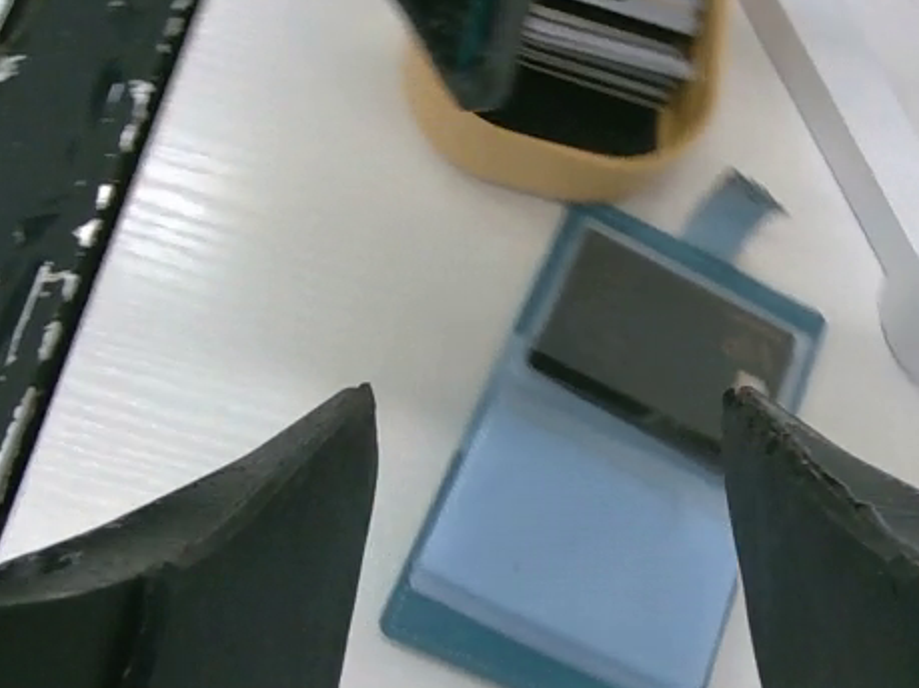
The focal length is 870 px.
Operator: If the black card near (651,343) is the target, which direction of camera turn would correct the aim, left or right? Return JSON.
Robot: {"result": "right"}
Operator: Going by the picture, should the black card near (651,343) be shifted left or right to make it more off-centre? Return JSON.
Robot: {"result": "right"}
